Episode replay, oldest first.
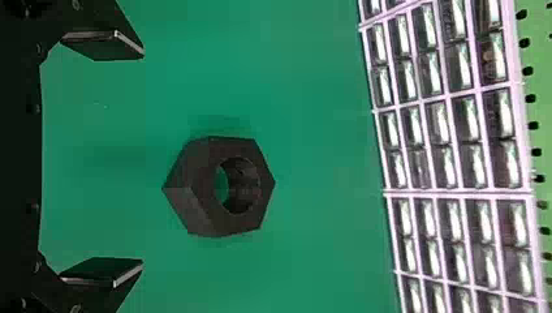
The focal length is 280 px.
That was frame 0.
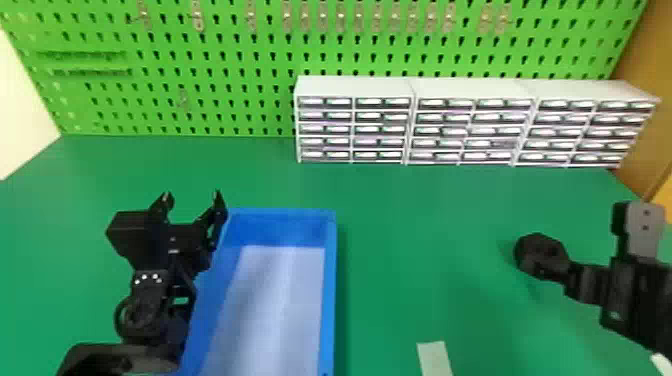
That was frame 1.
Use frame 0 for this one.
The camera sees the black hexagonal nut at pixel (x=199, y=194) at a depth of 22 centimetres.
